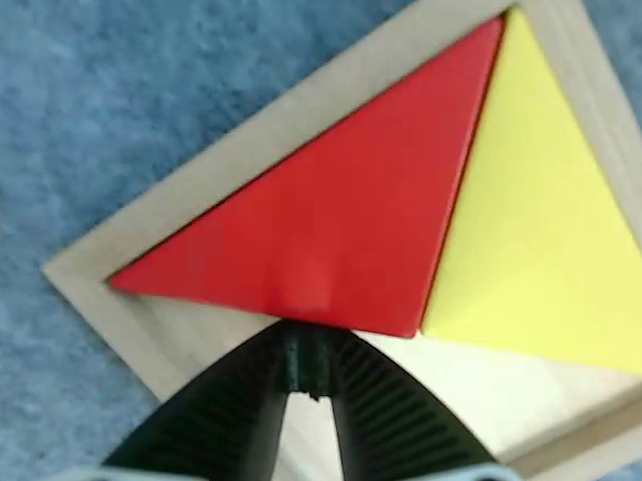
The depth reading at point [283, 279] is 0.108 m.
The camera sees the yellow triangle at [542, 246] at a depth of 0.103 m.
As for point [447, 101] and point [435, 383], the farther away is point [435, 383].
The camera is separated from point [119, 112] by 0.107 m.
